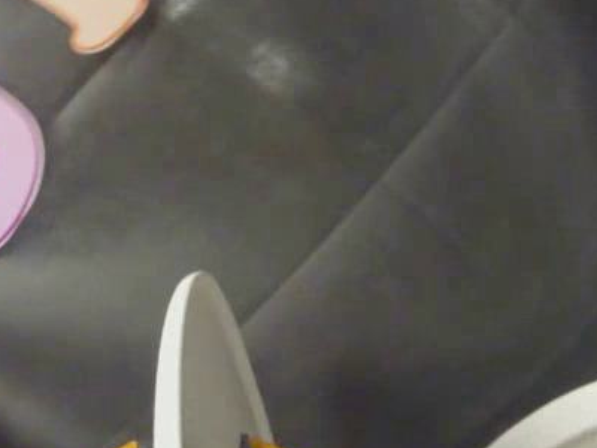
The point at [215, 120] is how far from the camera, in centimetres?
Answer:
Close to 58.0 cm.
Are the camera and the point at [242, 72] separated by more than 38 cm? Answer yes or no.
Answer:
yes
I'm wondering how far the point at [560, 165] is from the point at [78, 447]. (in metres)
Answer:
roughly 0.805 m
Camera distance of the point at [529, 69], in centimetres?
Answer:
61.5 cm from the camera.
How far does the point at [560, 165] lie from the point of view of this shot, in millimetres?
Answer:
It's 615 mm away.
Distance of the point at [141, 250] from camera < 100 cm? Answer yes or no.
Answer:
yes
